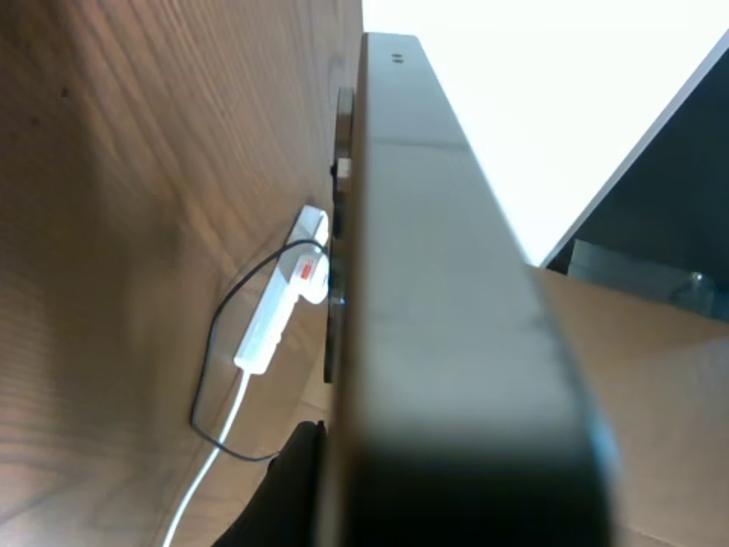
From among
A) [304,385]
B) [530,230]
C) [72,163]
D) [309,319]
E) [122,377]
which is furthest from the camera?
[304,385]

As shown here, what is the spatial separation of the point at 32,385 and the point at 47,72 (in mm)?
164

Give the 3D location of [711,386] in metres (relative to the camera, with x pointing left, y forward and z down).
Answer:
(-0.643, 0.920, 0.210)

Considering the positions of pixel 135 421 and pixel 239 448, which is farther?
pixel 239 448

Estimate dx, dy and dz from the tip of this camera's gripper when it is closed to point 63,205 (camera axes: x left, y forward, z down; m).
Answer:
(0.148, 0.147, -0.068)

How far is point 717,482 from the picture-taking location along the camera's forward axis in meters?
0.867

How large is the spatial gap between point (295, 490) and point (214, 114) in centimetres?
32.6

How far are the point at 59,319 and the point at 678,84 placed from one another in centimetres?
58.7

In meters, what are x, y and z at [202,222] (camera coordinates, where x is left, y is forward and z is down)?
(0.126, 0.382, -0.040)

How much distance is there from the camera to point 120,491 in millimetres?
399

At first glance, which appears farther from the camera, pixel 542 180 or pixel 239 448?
pixel 542 180

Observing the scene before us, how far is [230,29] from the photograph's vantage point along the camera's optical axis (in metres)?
0.328

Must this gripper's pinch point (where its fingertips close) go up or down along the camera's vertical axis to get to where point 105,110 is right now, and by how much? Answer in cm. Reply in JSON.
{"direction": "up", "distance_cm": 11.7}

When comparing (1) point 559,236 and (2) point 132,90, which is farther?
(1) point 559,236

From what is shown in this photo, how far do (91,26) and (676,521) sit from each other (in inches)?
41.45

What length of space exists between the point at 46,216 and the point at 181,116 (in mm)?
110

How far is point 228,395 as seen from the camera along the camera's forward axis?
0.567m

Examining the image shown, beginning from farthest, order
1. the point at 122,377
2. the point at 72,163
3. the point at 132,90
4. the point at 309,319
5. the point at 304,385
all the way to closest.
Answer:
the point at 304,385 > the point at 309,319 > the point at 122,377 > the point at 132,90 > the point at 72,163

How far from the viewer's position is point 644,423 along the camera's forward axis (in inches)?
35.15

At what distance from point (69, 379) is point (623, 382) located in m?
0.913

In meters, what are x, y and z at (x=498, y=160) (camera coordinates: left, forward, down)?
(-0.199, 0.737, -0.168)

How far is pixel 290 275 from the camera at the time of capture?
56.4 centimetres

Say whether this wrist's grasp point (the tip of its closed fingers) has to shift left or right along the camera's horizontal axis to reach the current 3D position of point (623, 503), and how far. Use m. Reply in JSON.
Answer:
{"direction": "right", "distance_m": 0.447}

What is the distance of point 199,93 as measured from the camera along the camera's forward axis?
0.320 meters

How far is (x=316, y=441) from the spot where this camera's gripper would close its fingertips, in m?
0.015

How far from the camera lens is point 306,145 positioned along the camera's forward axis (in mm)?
538

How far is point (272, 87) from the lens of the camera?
41.5cm
